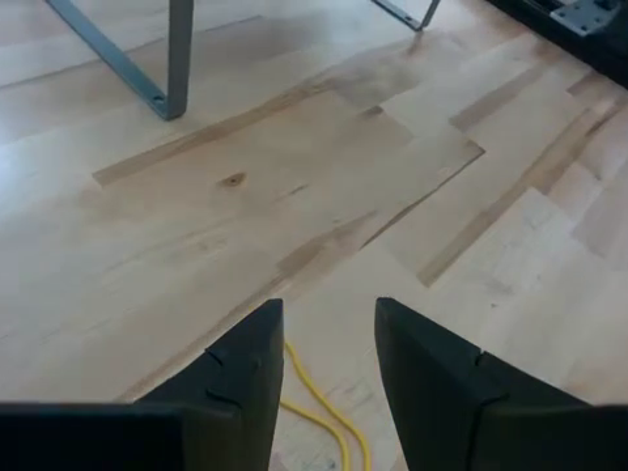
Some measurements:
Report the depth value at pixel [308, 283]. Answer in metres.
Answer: 0.234 metres
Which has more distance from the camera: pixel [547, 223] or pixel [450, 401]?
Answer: Pixel [547, 223]
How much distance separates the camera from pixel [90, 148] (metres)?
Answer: 0.247 metres
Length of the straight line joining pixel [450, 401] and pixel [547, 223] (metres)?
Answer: 0.296 metres
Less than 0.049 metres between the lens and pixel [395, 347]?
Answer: No
